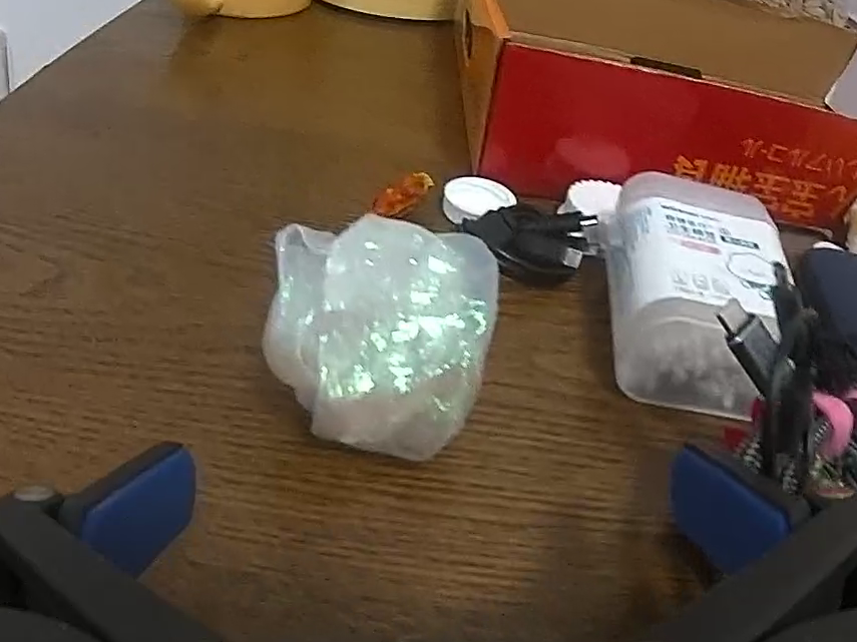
Measuring sideways from the red cardboard box seen at (593,72), which edge of the frame, left or right, could a ruler reach in the shortest distance?
Right
Where would you grab the red cardboard box seen at (593,72), its right or left side, to pull it out toward the nearest side edge of the image?
Right
